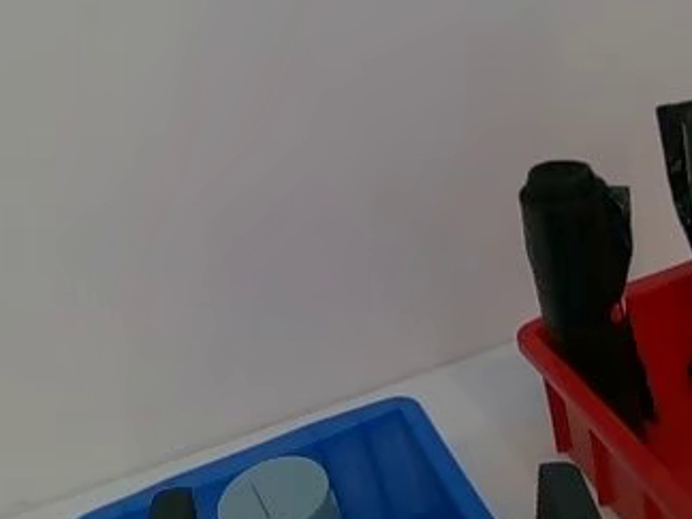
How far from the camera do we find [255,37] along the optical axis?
0.458 m

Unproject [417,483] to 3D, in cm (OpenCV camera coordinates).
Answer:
(3.6, 11.3, 43.1)

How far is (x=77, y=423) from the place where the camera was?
0.519m

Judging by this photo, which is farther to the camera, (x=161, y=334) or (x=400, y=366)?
(x=400, y=366)

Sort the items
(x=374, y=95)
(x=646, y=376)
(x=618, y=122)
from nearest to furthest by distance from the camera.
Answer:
(x=646, y=376)
(x=374, y=95)
(x=618, y=122)

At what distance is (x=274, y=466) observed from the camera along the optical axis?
1.229ft

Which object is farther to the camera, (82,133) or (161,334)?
(161,334)

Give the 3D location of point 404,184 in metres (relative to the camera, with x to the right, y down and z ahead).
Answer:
(0.035, -0.046, 0.511)

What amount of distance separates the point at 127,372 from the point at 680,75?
390 millimetres

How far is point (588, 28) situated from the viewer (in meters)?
0.501

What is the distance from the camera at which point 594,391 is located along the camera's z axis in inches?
16.59

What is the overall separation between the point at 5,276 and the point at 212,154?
13.6cm

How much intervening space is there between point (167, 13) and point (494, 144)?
0.209 m

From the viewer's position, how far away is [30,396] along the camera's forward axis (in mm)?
505

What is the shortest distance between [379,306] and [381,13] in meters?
0.181

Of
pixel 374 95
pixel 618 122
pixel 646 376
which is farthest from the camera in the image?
pixel 618 122

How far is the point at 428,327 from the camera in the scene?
55.2cm

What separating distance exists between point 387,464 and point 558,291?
0.121 meters

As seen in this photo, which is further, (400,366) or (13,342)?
(400,366)

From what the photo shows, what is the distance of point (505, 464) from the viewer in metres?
0.469

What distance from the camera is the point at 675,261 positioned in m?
0.582

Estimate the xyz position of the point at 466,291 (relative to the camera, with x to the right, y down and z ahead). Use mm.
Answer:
(78, 20, 549)

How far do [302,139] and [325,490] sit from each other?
0.212m
